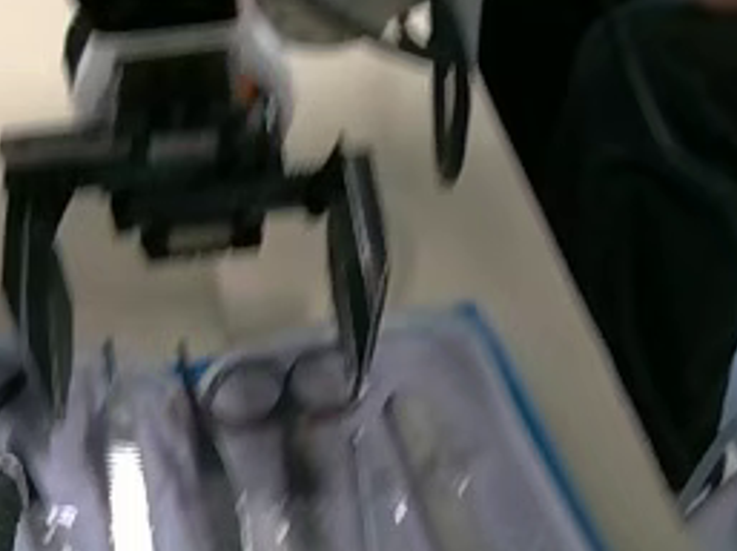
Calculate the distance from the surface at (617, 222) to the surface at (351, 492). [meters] 0.654 meters.
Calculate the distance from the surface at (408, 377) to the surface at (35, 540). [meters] 0.112 meters.
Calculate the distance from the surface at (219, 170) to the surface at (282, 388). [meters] 0.065 meters.
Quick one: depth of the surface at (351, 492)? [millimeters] 288 millimeters.
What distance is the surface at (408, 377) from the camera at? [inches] 12.7 inches.
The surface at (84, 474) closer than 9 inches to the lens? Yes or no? No.
